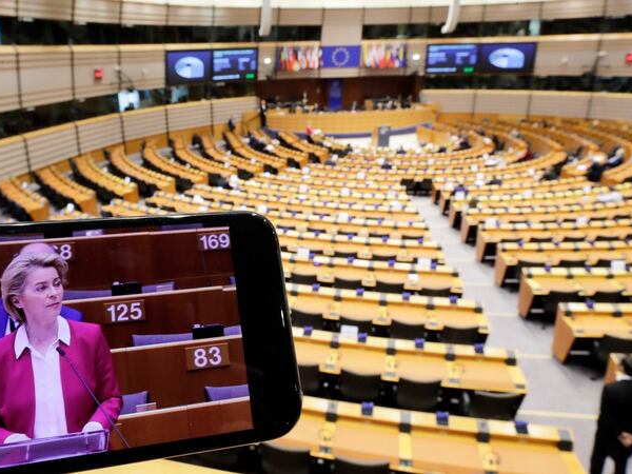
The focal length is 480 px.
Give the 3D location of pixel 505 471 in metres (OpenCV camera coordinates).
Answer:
(1.61, 2.01, 4.24)

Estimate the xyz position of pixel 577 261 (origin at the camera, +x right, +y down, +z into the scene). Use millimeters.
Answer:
(4844, 460, 9294)

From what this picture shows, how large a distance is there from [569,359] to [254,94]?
2466cm

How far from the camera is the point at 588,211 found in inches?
478

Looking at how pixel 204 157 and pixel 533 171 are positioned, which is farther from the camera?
pixel 204 157

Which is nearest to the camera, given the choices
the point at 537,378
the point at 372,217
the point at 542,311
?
the point at 537,378

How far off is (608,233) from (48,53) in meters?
18.4

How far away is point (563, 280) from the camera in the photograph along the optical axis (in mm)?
8451

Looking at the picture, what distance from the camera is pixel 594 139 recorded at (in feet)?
77.2

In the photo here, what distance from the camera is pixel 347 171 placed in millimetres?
17824

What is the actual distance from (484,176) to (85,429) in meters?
16.5

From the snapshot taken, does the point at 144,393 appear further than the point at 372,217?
No

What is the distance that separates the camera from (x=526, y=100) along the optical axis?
29.5 m

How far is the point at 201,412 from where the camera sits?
1.28 meters

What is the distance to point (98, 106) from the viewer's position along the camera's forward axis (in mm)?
20467

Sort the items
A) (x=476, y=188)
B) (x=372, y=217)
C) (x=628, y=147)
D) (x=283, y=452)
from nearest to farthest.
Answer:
(x=283, y=452) → (x=372, y=217) → (x=476, y=188) → (x=628, y=147)

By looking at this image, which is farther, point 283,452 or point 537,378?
point 537,378

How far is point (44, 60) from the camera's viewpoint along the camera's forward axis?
16.8 m

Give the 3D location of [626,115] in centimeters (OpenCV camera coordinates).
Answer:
(1627, -641, 2652)

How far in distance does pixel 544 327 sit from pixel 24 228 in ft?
28.3

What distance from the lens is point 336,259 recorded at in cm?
903

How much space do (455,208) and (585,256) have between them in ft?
13.9

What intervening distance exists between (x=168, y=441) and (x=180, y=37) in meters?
26.2
